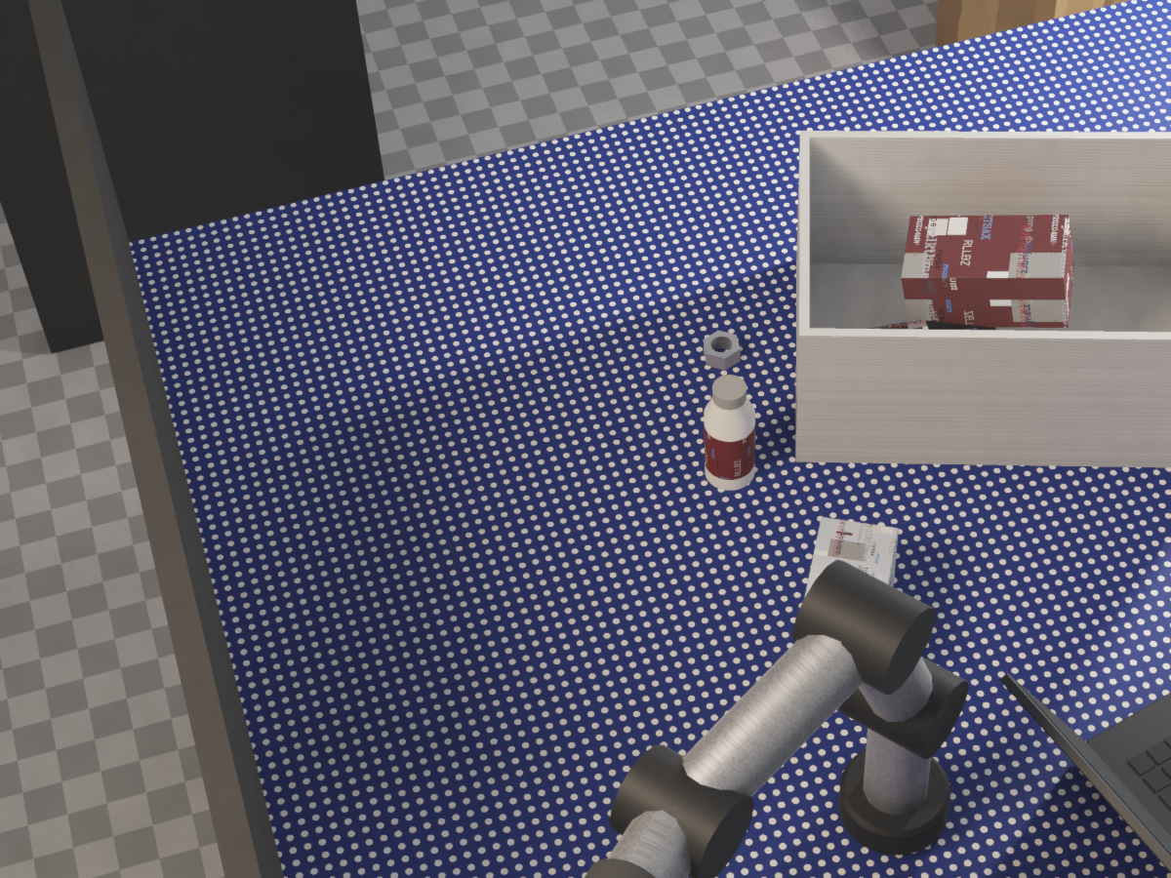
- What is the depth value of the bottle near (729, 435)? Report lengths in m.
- Looks like 2.03m.
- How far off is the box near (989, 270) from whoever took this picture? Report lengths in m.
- Around 2.05m.
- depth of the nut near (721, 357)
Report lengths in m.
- Somewhere near 2.17m.
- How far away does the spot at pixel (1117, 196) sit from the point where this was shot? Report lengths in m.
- About 2.17m.
